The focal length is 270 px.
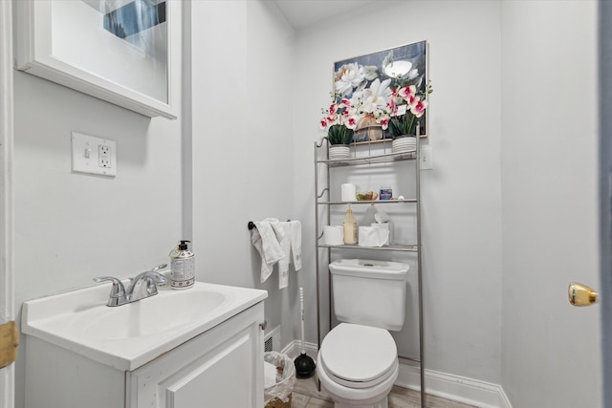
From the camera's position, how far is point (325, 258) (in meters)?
1.93

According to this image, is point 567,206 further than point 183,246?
No

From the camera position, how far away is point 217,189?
1.33 m

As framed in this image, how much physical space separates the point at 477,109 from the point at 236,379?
1.77m

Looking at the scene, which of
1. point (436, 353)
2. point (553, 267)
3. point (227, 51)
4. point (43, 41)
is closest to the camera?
point (43, 41)

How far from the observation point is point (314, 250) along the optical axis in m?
1.98

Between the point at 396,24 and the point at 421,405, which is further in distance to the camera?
the point at 396,24

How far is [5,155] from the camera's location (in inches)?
13.2

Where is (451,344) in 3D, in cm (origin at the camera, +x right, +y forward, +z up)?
(86, 162, -83)

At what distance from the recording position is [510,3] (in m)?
1.37

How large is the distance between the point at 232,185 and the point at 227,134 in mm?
263

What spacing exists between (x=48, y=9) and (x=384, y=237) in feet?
5.29

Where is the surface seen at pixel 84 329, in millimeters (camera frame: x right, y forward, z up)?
(-595, 738, -337)

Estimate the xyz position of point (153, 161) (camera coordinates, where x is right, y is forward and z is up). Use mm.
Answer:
(-608, 1095, 172)

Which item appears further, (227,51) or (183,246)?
(227,51)

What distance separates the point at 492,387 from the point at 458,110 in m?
1.58

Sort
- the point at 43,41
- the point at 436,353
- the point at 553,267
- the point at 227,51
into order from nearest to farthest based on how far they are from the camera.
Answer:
1. the point at 43,41
2. the point at 553,267
3. the point at 227,51
4. the point at 436,353

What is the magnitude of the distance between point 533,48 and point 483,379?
5.52 feet

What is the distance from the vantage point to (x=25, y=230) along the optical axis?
746mm

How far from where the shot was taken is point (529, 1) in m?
1.13

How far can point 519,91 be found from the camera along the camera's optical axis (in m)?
1.25

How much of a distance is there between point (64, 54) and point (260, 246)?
1.12m

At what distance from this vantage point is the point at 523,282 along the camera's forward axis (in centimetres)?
120
